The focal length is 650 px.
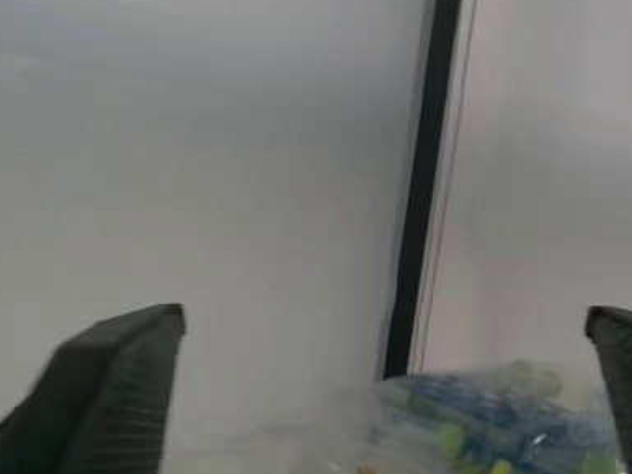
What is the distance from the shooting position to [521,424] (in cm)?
60.4

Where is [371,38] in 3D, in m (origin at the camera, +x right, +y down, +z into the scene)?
(0.070, -0.250, 0.836)

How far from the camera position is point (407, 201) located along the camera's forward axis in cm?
90.8

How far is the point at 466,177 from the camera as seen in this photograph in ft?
3.117

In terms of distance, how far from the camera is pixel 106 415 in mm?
71

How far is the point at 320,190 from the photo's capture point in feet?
2.711

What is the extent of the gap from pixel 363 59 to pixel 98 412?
2.645 feet

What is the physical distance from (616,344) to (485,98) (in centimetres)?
88.5

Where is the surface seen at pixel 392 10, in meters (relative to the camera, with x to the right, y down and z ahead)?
(0.099, -0.289, 0.848)

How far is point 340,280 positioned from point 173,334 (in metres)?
0.772

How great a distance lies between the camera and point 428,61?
882mm

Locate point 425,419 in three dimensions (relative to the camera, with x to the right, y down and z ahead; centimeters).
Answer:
(10.9, 18.3, 63.7)

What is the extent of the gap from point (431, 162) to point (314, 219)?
0.650 ft

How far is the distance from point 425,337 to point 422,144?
288 millimetres

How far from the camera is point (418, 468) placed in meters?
0.565

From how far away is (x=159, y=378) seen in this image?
0.092m

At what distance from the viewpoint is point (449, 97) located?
35.55 inches
